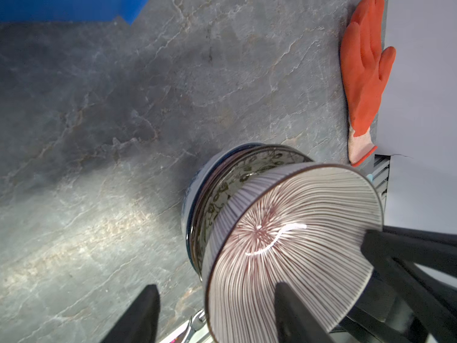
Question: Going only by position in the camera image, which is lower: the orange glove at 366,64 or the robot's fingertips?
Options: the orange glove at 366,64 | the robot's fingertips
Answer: the robot's fingertips

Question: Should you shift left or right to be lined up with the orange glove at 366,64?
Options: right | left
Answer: right

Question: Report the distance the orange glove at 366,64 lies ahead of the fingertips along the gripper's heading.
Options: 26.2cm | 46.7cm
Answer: 26.2cm

